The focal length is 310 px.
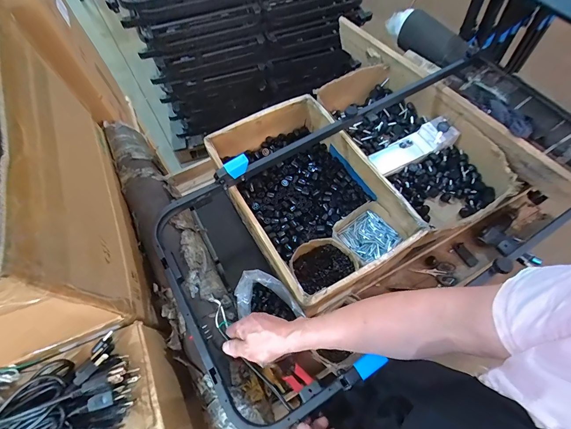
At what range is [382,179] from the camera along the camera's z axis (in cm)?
77.3

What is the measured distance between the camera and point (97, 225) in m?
0.536

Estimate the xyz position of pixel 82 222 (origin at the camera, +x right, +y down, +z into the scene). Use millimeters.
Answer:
(-327, 12, 492)

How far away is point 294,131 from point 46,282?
80.5 centimetres

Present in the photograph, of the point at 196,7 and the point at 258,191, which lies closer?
the point at 258,191

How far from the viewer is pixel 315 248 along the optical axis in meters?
0.816

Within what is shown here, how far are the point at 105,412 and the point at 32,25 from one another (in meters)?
0.725

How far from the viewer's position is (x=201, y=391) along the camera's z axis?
555mm

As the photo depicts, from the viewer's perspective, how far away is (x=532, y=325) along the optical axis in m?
0.292

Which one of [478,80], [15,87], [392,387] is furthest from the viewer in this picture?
[478,80]

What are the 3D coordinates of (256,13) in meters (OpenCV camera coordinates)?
(-0.126, -0.879, 1.343)

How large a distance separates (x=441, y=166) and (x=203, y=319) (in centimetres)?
79.6

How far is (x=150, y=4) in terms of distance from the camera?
4.027 ft

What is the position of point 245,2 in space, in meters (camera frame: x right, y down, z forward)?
(-0.173, -0.913, 1.319)

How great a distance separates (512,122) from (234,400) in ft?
3.059

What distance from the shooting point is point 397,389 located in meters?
0.546

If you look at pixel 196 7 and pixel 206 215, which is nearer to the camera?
pixel 206 215

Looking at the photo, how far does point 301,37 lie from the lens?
7.433 ft

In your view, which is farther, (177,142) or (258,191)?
(177,142)

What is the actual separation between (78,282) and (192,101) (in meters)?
1.429

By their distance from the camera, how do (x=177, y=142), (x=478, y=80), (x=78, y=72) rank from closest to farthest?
(x=78, y=72) → (x=478, y=80) → (x=177, y=142)

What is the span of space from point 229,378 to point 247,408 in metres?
0.058

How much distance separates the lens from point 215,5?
130.1 cm
